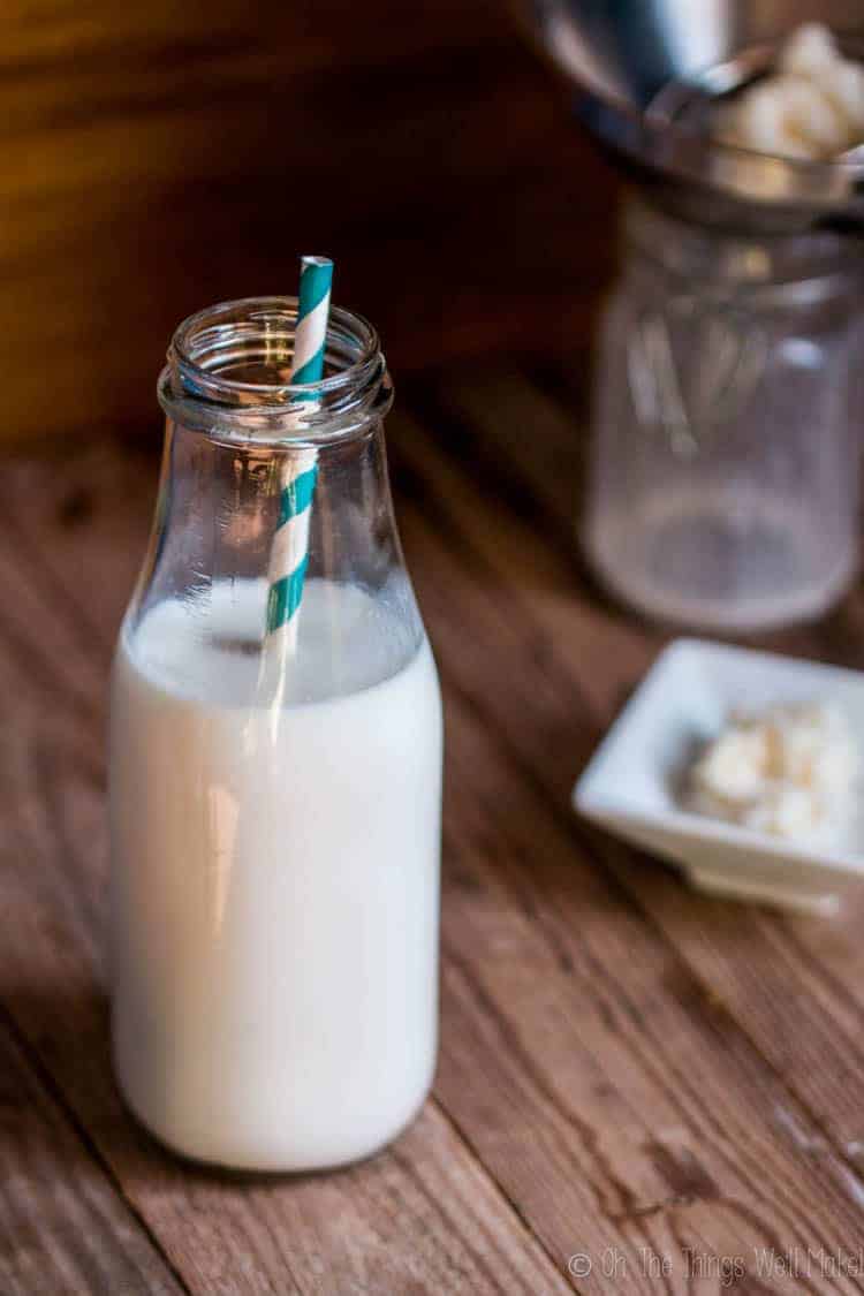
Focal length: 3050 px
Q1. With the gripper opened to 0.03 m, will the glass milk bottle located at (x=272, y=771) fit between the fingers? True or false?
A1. False.

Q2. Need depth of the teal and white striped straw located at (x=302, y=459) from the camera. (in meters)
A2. 0.574 m.

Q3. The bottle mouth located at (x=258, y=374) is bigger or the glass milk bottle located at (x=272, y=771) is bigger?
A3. The glass milk bottle.

